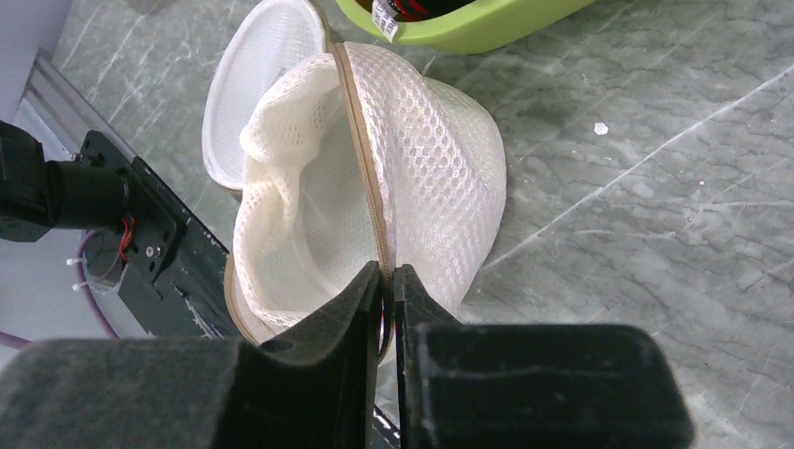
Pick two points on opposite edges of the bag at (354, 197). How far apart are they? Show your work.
Physical span ≈ 13.0 cm
Opposite edges: (243, 187), (502, 212)
Apparent span = sqrt((502 - 243)^2 + (212 - 187)^2) = 260 px
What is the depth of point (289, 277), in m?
0.212
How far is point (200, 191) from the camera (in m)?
0.371
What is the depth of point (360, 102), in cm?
14.9
